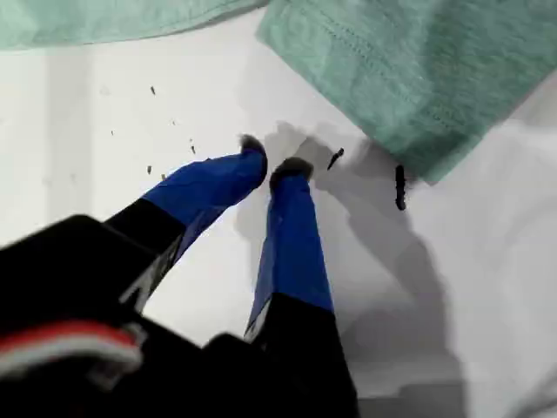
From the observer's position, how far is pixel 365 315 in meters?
0.176

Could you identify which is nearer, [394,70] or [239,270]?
[394,70]

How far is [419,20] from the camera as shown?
0.138m

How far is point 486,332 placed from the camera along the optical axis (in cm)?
15.4

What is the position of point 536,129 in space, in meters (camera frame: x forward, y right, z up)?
(0.131, 0.079, 0.024)

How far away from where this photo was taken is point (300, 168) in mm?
172

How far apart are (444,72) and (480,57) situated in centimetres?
1.1

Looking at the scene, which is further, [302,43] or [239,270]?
[239,270]

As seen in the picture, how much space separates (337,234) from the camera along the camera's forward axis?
173 mm

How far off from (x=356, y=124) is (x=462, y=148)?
37 mm

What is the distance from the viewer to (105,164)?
229mm

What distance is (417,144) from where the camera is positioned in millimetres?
148

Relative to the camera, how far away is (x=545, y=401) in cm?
15.0

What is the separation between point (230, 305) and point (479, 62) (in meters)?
0.149

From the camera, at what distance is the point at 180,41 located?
186 millimetres

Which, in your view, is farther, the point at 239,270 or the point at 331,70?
the point at 239,270

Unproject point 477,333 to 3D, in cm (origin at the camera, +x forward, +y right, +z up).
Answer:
(15.6, 7.3, -4.5)

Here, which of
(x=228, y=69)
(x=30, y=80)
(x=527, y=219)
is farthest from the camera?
(x=30, y=80)

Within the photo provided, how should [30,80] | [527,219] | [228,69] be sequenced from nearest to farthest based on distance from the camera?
1. [527,219]
2. [228,69]
3. [30,80]

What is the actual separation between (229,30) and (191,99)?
35mm

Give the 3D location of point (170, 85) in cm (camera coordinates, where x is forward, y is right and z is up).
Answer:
(19.5, -4.8, 5.6)

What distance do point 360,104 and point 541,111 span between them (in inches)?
2.20

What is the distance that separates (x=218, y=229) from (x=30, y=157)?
137mm
